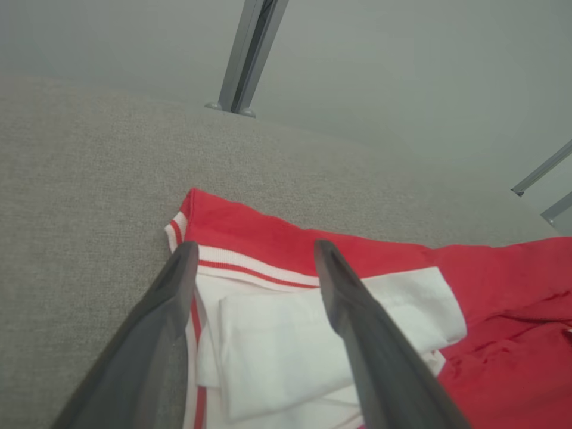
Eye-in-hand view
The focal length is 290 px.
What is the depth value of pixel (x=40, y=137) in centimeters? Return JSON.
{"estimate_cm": 19.5}

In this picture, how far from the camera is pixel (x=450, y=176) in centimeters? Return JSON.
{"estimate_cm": 48.8}

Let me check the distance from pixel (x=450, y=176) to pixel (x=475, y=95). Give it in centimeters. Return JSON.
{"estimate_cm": 40.7}

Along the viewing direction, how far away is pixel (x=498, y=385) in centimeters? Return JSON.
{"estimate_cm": 18.8}

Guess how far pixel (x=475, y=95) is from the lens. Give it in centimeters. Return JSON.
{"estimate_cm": 75.4}

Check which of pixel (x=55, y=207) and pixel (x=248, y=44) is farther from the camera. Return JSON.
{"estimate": "pixel (x=248, y=44)"}

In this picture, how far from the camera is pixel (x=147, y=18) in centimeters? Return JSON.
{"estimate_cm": 47.6}

